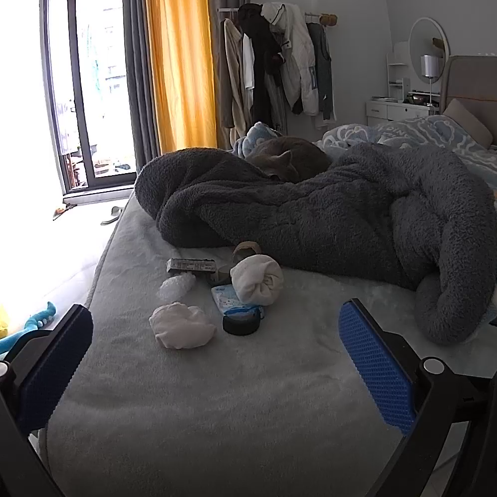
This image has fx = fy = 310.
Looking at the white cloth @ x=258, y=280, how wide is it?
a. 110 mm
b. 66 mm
b
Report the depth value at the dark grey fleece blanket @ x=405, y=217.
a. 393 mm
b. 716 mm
a
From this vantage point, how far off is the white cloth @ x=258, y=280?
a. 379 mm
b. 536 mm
a
